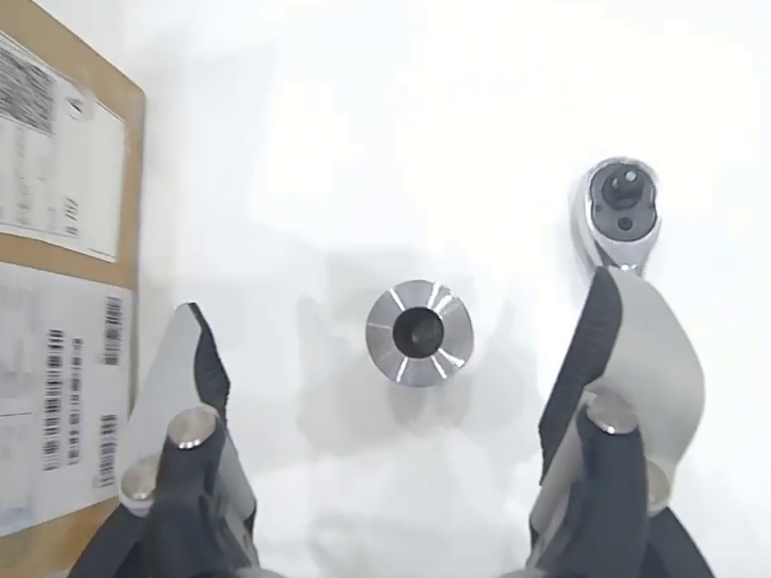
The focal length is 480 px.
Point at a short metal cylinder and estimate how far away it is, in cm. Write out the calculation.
Pixel: (421, 338)
Edges: (366, 333), (473, 333)
Size in pixels = 473 − 366 = 107 px
Real size ≈ 4.1 cm
Depth = focal length × real size / size in pixels = 480 × 4.1 / 107 = 18.4 cm
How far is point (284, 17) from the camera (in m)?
0.262
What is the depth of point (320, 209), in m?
0.245
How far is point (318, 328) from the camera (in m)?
0.238
